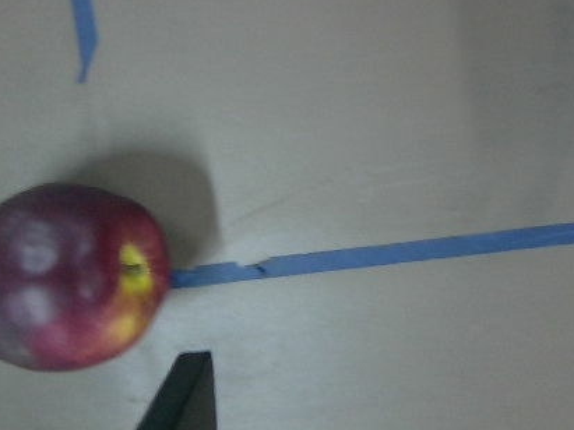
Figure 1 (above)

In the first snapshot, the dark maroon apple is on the left.
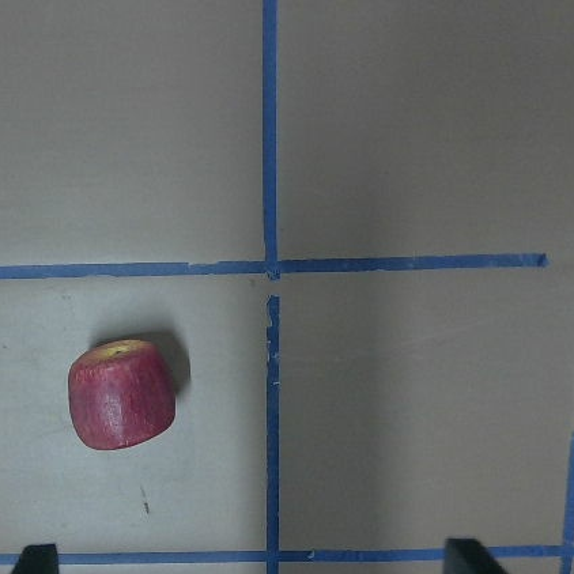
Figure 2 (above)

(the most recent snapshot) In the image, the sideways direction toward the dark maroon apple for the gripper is left.
